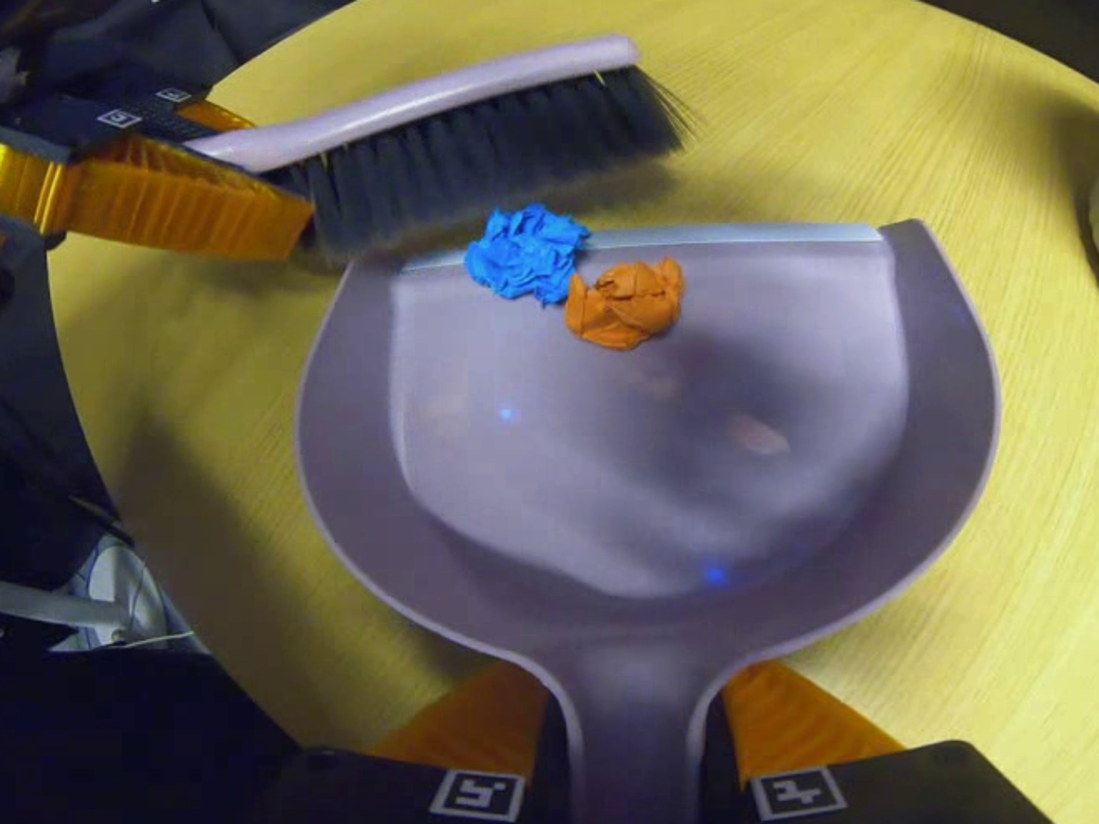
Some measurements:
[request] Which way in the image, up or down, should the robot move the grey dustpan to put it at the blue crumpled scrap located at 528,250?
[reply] up
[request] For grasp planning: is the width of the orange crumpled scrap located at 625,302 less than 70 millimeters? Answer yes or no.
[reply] yes
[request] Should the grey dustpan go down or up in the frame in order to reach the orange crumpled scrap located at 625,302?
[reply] up
